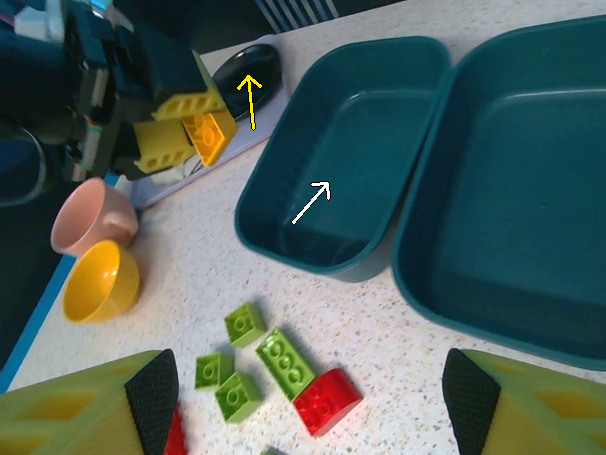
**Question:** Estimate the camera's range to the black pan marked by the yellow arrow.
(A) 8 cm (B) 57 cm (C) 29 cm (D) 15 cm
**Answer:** B

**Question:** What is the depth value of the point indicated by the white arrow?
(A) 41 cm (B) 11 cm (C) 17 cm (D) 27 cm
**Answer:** A

